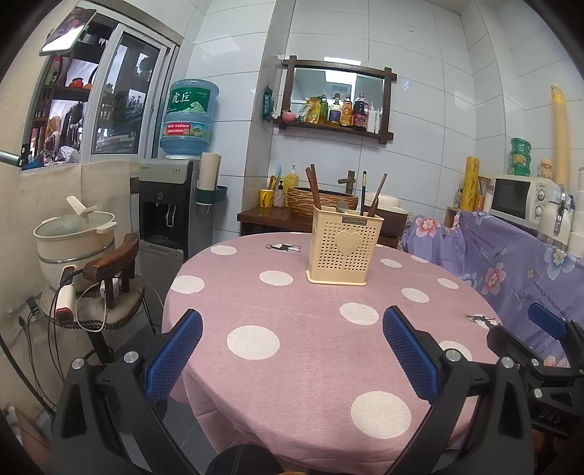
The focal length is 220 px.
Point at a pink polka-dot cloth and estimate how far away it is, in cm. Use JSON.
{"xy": [292, 368], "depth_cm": 24.4}
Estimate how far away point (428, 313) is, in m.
0.384
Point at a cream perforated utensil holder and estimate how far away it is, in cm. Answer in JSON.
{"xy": [343, 241], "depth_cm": 44.6}
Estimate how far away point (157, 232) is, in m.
0.993
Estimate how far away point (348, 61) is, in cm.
113.7
